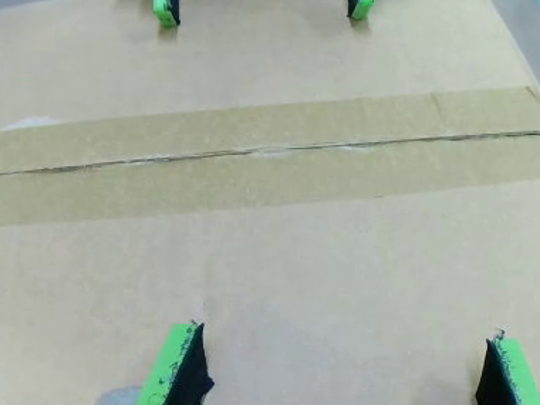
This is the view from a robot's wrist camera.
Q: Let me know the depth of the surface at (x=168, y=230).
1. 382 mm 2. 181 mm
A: 2
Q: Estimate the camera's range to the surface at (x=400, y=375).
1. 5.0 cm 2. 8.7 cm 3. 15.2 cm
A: 3
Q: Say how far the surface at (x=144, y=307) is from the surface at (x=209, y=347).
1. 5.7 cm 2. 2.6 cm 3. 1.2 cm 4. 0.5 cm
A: 2
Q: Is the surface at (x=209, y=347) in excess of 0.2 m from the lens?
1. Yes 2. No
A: 2
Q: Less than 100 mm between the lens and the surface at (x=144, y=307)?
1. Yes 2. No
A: 2
